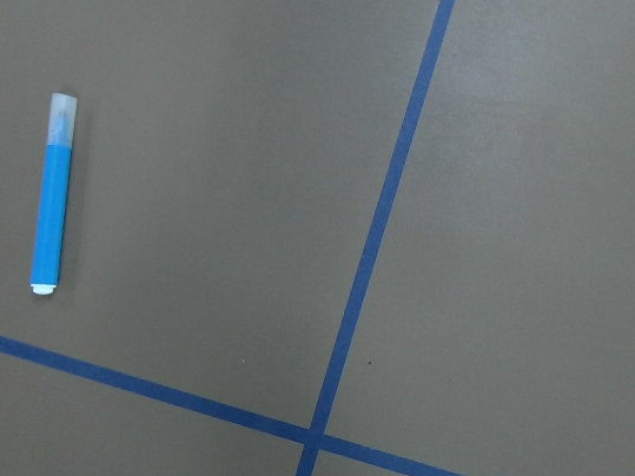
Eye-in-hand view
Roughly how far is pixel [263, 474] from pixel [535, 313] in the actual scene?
Estimated: 20.9 cm.
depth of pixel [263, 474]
I'd say 35.5 cm.
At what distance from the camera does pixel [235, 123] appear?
38.0 cm or so.
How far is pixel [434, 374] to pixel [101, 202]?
Around 25.2 cm.
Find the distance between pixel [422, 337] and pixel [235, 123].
That's roughly 19.5 cm.
